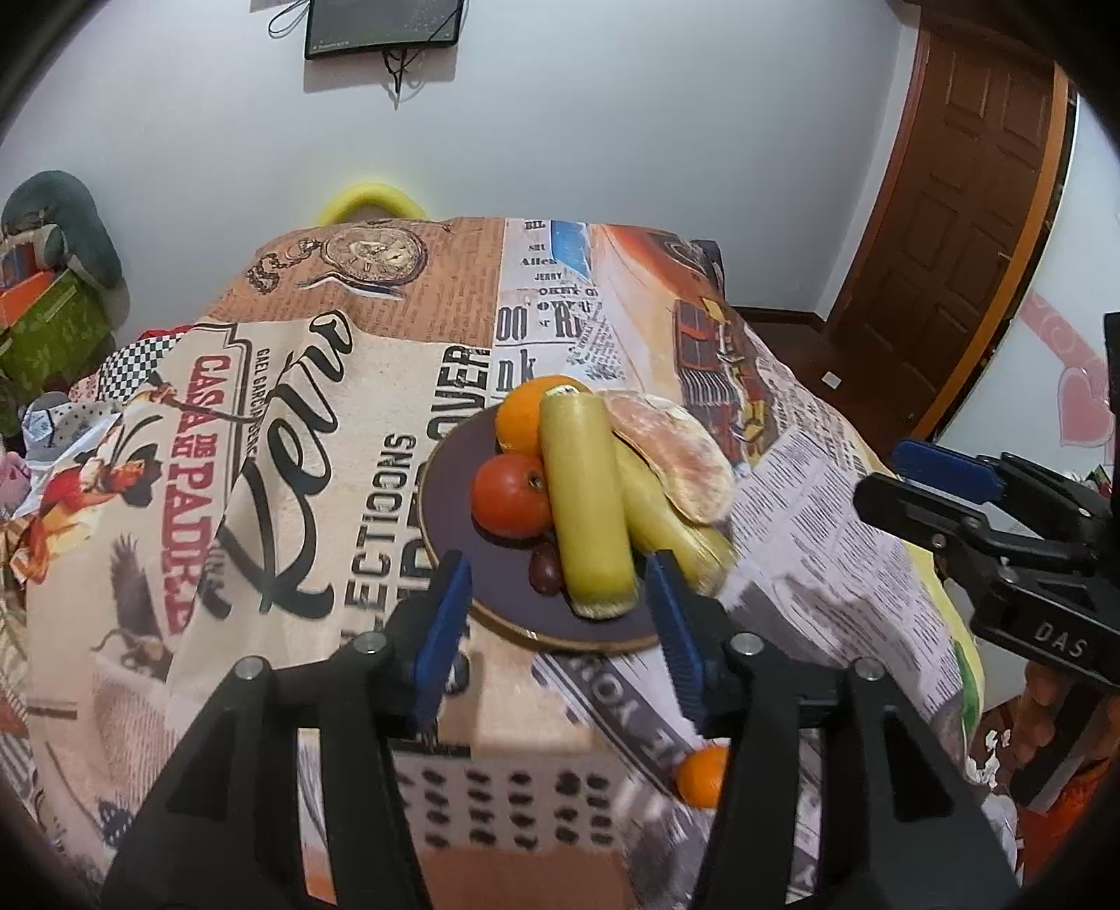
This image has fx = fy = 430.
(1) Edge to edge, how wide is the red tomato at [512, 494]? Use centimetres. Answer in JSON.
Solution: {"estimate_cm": 4.2}
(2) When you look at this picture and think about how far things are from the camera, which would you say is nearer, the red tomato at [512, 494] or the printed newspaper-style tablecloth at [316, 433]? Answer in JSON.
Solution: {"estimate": "red tomato"}
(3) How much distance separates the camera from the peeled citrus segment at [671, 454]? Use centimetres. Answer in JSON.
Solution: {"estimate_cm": 23.4}
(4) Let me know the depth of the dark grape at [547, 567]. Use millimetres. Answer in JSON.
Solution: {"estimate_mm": 218}
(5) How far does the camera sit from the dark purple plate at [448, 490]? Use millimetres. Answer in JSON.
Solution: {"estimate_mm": 249}
